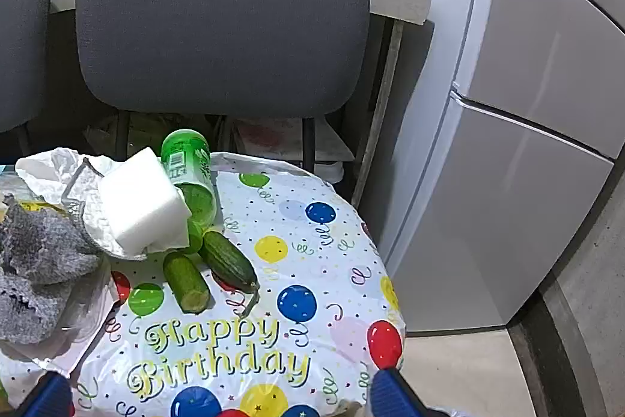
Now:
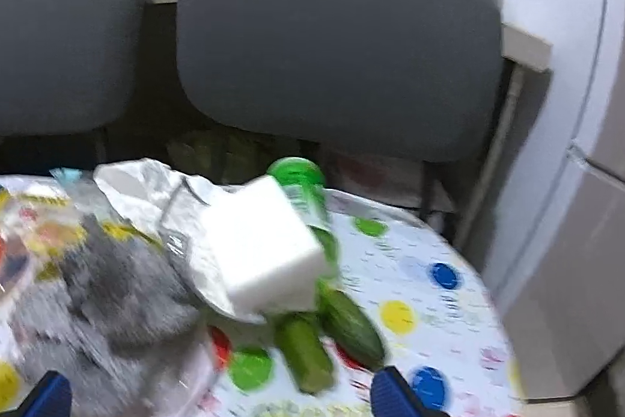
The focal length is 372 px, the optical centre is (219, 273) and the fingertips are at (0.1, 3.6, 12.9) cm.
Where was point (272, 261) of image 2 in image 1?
[145, 211]
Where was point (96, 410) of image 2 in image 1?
[28, 339]
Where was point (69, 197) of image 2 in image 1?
out of view
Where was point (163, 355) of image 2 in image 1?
[78, 296]
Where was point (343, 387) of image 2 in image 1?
[219, 306]
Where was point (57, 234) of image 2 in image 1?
out of view
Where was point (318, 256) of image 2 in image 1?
[180, 202]
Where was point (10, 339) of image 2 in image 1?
out of view
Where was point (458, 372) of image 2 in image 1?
[325, 287]
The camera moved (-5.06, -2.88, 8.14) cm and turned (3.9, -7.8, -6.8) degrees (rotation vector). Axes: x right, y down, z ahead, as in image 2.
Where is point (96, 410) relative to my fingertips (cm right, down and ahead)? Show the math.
Same point in image 1: (28, 339)
Lens distortion: too large to triangulate
Depth by eye ≈ 21.5 cm
Right of the camera ≈ -7.8 cm
Down from the camera ≈ 8.7 cm
From the fingertips = (right, down, depth) - fingertips = (-7.8, 8.7, 21.5) - (0.1, 3.6, 12.9) = (-7.9, 5.1, 8.6) cm
Between the fingers? no
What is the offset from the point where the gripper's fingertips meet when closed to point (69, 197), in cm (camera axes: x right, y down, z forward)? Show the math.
Same point in image 1: out of view, so can't triangulate
Depth by eye ≈ 30.0 cm
Right of the camera ≈ -13.0 cm
Down from the camera ≈ -6.6 cm
From the fingertips = (right, down, depth) - fingertips = (-13.0, -6.6, 30.0) - (0.1, 3.6, 12.9) = (-13.1, -10.2, 17.1) cm
Between the fingers? no
